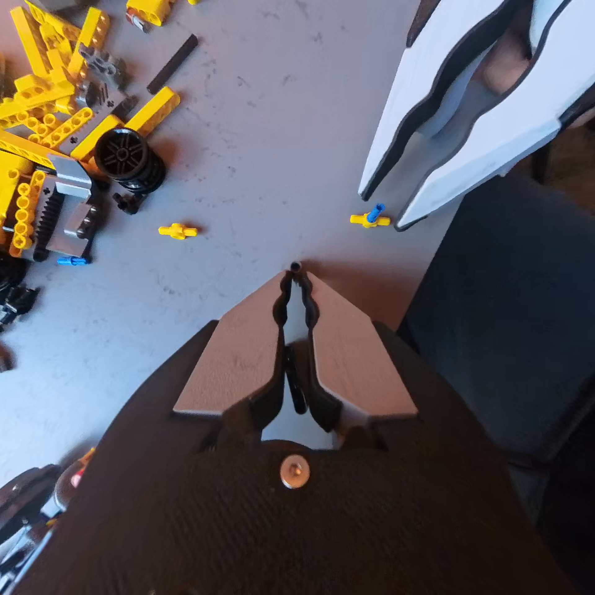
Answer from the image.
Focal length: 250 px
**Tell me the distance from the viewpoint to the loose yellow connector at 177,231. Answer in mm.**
151 millimeters

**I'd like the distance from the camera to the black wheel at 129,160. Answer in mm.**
146 millimeters

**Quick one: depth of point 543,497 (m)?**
0.213 meters

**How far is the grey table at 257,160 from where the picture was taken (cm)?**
16.0 centimeters

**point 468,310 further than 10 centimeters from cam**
yes

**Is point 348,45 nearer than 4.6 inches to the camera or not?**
no

